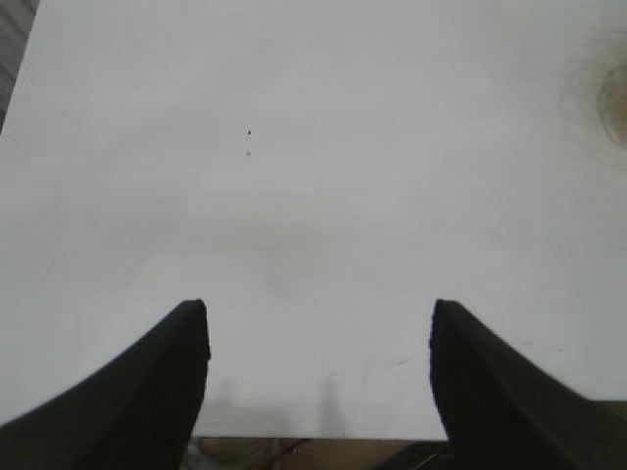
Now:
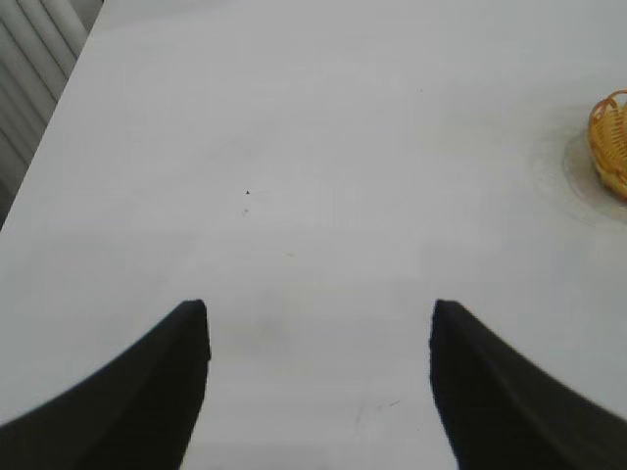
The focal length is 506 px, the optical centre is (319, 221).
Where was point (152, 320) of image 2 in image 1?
[155, 274]
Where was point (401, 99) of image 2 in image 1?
[422, 17]
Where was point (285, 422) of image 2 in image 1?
[293, 380]
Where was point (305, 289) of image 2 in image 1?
[312, 242]
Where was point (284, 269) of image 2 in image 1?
[291, 220]
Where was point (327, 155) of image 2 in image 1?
[337, 86]
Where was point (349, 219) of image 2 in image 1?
[360, 164]
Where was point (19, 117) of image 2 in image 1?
out of view
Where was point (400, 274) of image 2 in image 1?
[412, 227]
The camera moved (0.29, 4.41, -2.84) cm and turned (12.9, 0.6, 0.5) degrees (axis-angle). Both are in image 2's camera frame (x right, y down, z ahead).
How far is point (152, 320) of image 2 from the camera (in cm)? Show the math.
In image 1: (155, 274)
Lens distortion: small
With the camera's turn undone = (155, 274) rotated by (-12.9, -0.6, -0.5) degrees = (141, 396)
Disparity in y = 396 − 320 = 76 px
Pixels from centre = 396 − 221 = 175 px
Depth = (focal length × move down − pixels from centre × move ahead) ÷ disparity = (506 × 4.41 − 175 × (-2.84)) ÷ 76 = (2231.46 − (-497)) ÷ 76 = 2728.46 ÷ 76 = 35.9 cm
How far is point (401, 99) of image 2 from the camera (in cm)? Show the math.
In image 1: (422, 17)
Lens distortion: small
With the camera's turn undone = (422, 17) rotated by (-12.9, -0.6, -0.5) degrees = (409, 140)
Disparity in y = 140 − 99 = 41 px
Pixels from centre = 140 − 221 = -81 px
Depth = (focal length × move down − pixels from centre × move ahead) ÷ disparity = (506 × 4.41 − (-81) × (-2.84)) ÷ 41 = (2231.46 − 230.04) ÷ 41 = 2001.42 ÷ 41 = 48.8 cm
